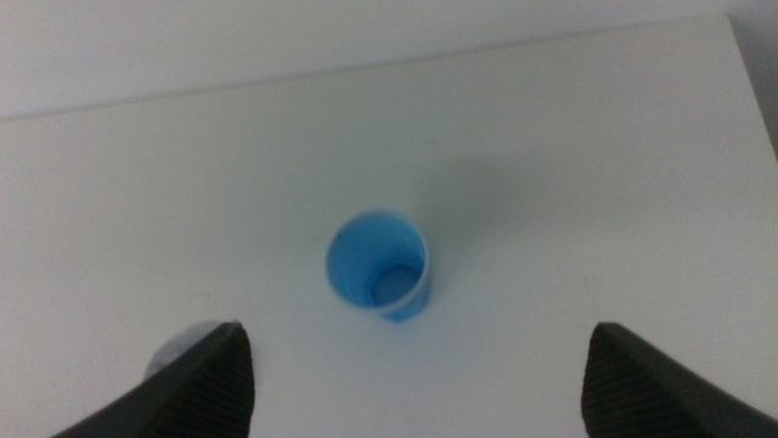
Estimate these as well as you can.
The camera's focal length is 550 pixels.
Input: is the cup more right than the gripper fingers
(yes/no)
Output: No
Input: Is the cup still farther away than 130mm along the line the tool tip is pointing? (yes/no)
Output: Yes
